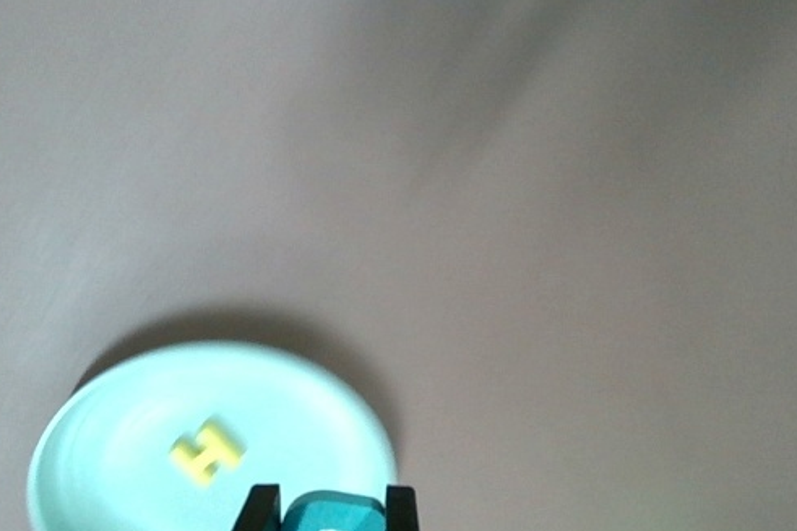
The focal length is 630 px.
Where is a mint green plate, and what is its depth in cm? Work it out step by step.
Location: (111, 502)
Edges: (29, 510), (356, 393)
Apparent size = sqrt((356 - 29)^2 + (510 - 393)^2) = 347 px
Physical size ≈ 18.6 cm
Depth = focal length * physical size / apparent size = 630 * 18.6 / 347 = 33.8 cm
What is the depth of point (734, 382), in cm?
40.2
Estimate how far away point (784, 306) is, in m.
0.385
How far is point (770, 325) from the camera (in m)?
0.389
